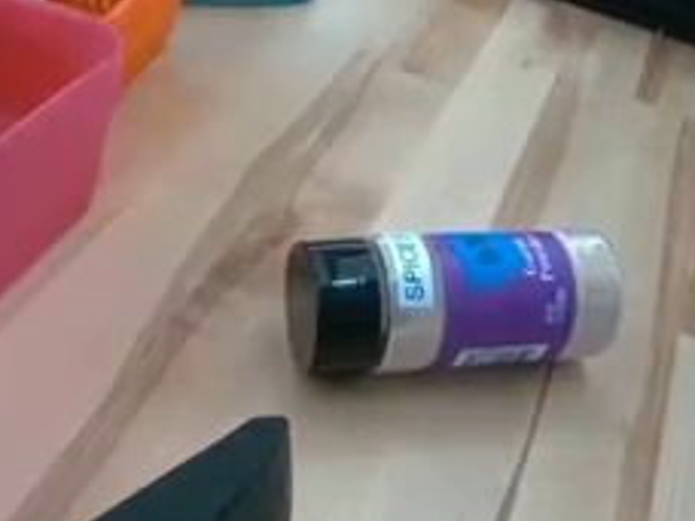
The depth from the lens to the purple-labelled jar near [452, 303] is 31.9 cm.
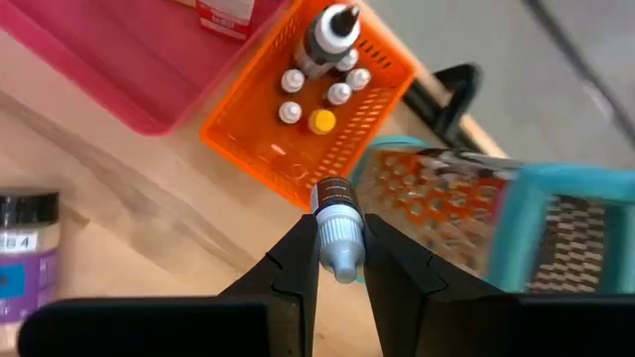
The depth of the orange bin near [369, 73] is 27.5 cm.
